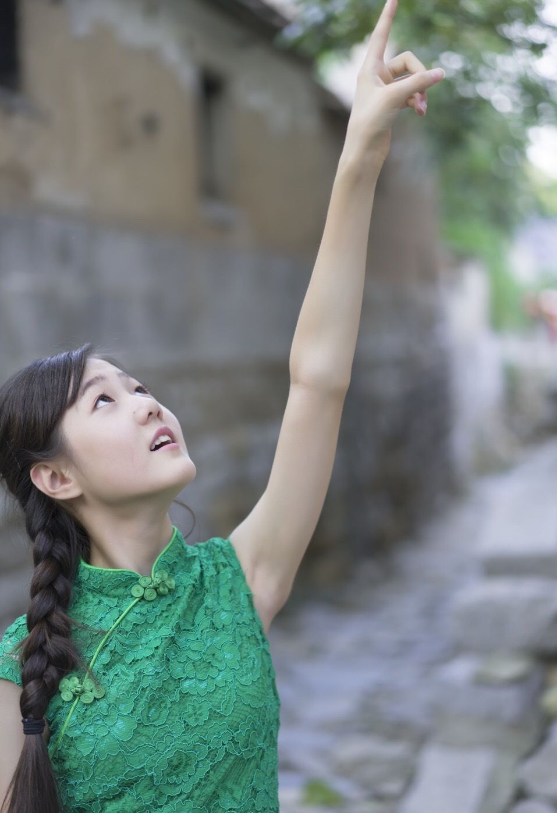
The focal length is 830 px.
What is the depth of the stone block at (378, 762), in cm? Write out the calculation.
Endpoints: (331, 760), (414, 760)
True span ~ 34.5 cm
Span in the image = 414 - 331 = 83 px
Distance from the camera = focal length * true span / span in the image = 830 * 34.5 / 83 = 345.0 cm
